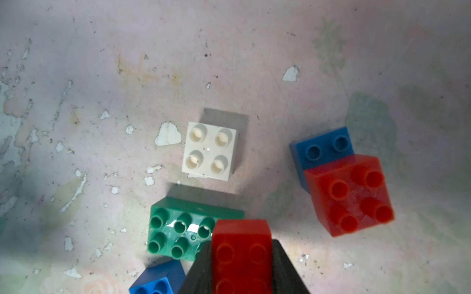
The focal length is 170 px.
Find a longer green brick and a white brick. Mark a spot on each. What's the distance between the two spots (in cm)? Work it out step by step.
Longer green brick: at (176, 229), depth: about 11.1 cm
White brick: at (209, 151), depth: about 10.8 cm
Gap in the image plane: about 5.4 cm
Depth gap = 11.1 - 10.8 = 0.3 cm
Straight-line distance = sqrt(gap in the image plane^2 + depth gap^2) = sqrt(5.4^2 + 0.3^2) = 5.4 cm
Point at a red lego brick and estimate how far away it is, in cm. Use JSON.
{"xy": [242, 244], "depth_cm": 8.4}
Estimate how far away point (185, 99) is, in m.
0.128
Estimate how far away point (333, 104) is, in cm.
11.7
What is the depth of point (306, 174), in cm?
10.0
